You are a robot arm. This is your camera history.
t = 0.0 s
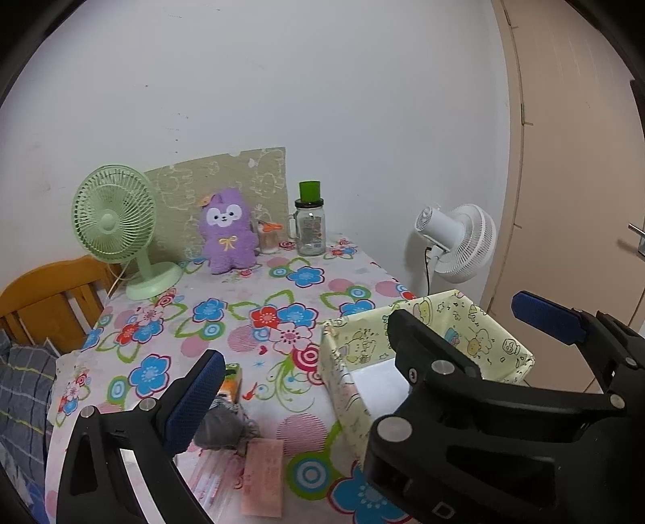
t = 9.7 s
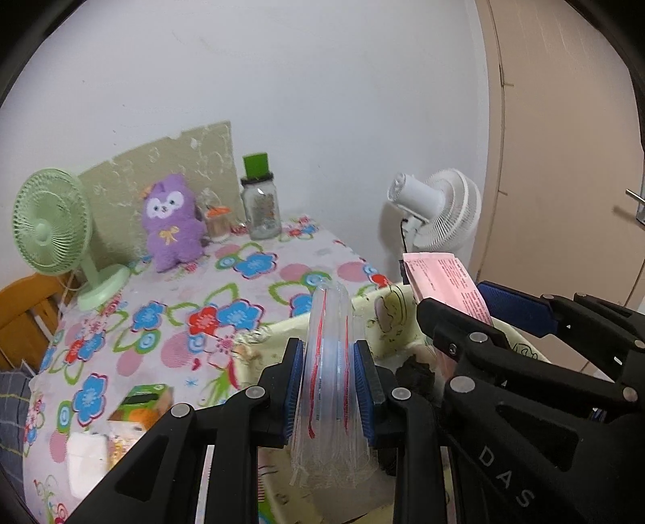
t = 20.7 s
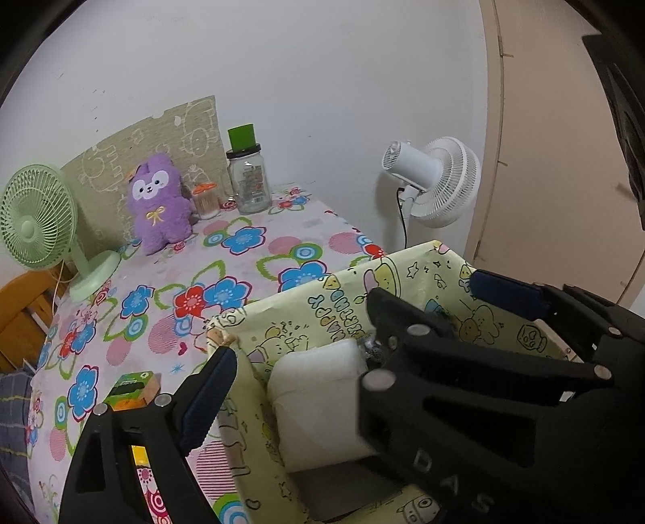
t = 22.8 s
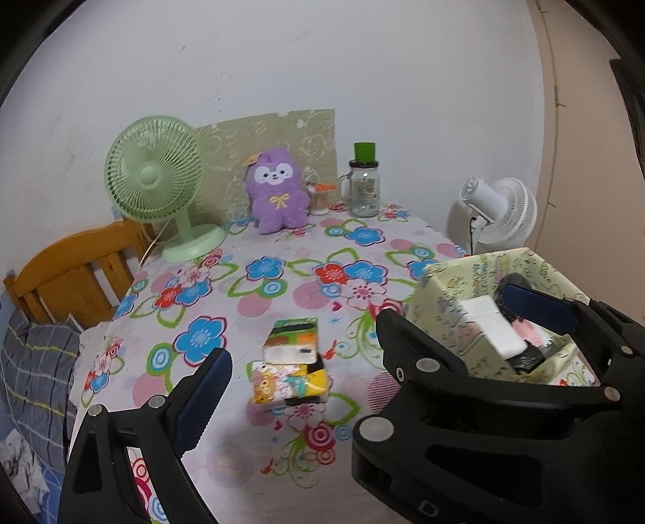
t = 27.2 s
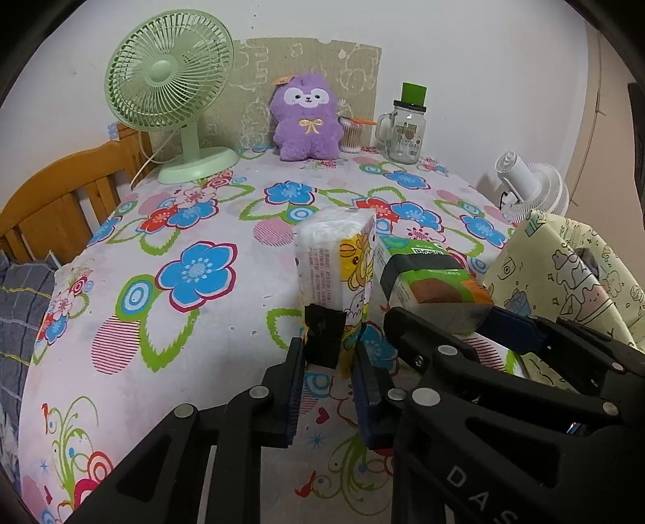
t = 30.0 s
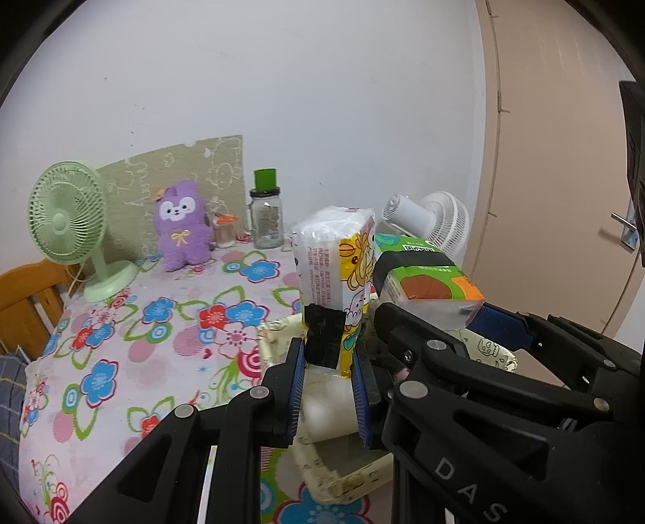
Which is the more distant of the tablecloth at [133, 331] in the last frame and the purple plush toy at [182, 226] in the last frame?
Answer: the purple plush toy
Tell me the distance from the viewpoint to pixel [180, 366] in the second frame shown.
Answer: 0.259m
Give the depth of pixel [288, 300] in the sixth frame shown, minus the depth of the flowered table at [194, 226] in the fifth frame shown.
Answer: 0.148m
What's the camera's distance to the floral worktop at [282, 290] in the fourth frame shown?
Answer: 0.382m
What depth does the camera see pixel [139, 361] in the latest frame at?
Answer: 0.275m
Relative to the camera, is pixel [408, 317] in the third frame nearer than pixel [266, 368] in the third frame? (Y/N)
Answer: Y
